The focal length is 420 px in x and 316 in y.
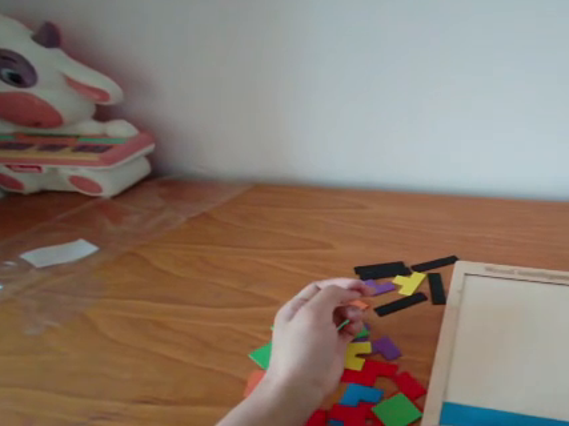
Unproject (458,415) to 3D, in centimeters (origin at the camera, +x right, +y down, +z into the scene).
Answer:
(13.2, 20.9, 28.0)

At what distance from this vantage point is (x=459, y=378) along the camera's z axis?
0.31m

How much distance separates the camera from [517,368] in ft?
1.00

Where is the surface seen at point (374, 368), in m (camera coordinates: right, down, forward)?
(0.079, 0.184, 0.347)

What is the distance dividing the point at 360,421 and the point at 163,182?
2.270 feet

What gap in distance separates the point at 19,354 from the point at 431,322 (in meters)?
0.40

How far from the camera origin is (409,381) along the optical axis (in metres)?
0.32

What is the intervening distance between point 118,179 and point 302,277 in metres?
0.42

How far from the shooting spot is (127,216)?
72.5 cm

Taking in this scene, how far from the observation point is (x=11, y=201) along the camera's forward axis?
0.86 meters

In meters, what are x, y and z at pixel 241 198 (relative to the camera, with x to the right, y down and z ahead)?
(-0.060, -0.029, 0.724)

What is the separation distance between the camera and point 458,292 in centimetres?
41.1

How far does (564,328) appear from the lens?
33.7 centimetres

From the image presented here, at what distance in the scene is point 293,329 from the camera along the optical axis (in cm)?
30.7

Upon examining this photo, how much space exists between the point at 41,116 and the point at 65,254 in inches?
11.32

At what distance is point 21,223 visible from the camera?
764 millimetres
